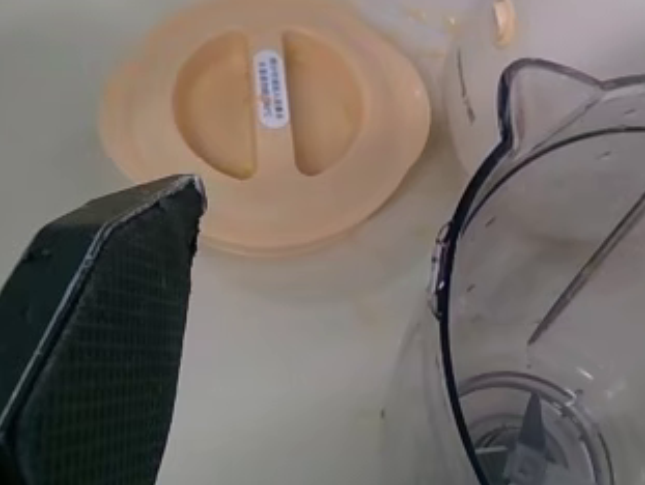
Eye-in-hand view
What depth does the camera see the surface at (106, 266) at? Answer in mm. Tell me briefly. The camera sees the surface at (106, 266) at a depth of 74 mm.
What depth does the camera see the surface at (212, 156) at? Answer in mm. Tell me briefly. The camera sees the surface at (212, 156) at a depth of 330 mm.
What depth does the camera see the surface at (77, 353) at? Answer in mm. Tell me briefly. The camera sees the surface at (77, 353) at a depth of 68 mm.
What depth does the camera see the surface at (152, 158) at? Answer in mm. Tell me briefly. The camera sees the surface at (152, 158) at a depth of 327 mm.
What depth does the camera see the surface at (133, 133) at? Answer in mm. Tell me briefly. The camera sees the surface at (133, 133) at a depth of 333 mm.
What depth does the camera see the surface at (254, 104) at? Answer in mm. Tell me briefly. The camera sees the surface at (254, 104) at a depth of 332 mm.
